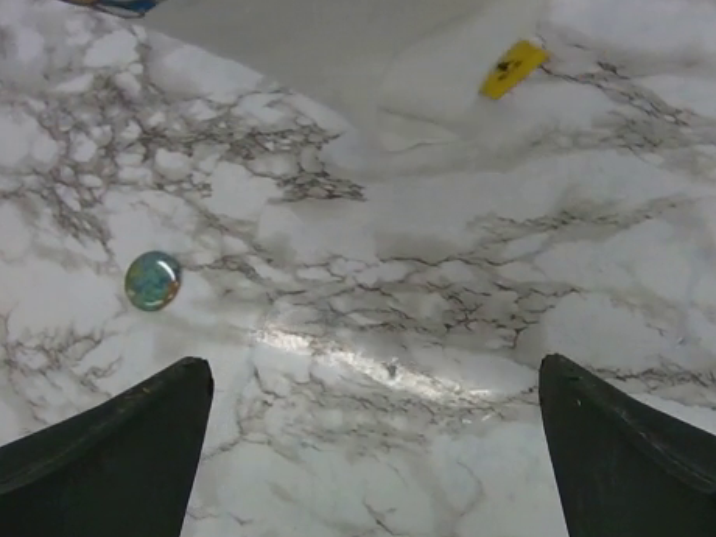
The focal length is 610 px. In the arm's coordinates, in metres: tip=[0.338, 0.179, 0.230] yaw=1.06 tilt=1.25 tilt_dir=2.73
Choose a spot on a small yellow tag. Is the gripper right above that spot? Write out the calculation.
Small yellow tag: at (525, 56)
Going straight down, the gripper lands at: (490, 454)
Gap right in the image ≈ 0.041 m
Gap up in the image ≈ 0.243 m
Image right, in the arm's axes = (cos(yaw), sin(yaw)) = (cos(1.06), sin(1.06)) = (0.489, 0.872)
Image up, in the arm's axes = (-sin(yaw), cos(yaw)) = (-0.872, 0.489)
Move = gap right × image right + gap up × image up = 0.041 × (0.489, 0.872) + 0.243 × (-0.872, 0.489) = (-0.192, 0.155) m
Goal = tip + move = (0.338, 0.179) + (-0.192, 0.155) = (0.146, 0.334) m
Distance to move = √((-0.192)² + 0.155²) = 0.247 m
Lined up (within 0.02 m)? 0.247 ≥ 0.02, so no
